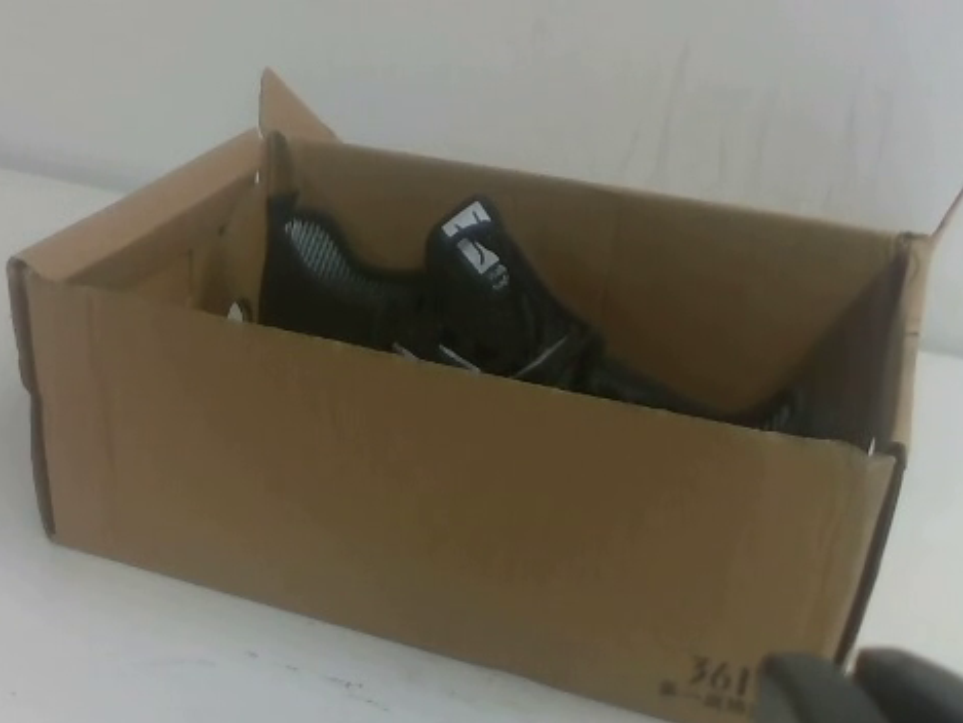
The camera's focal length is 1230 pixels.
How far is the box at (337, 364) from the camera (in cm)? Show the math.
Real size ≈ 32.0 cm
Opposite edges: (11, 283), (894, 502)
Size in pixels = √((894 - 11)² + (502 - 283)²) = 910 px
Depth = focal length × real size / size in pixels = 1230 × 32.0 / 910 = 43.3 cm
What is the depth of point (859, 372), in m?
0.510
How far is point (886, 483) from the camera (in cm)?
37.6
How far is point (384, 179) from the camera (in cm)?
61.5
